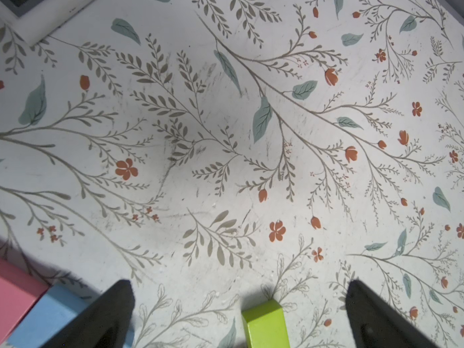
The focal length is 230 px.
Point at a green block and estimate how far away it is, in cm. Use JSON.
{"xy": [264, 331], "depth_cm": 16.7}
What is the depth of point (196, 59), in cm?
18.4
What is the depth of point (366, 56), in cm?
24.0
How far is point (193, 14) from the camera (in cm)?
18.7
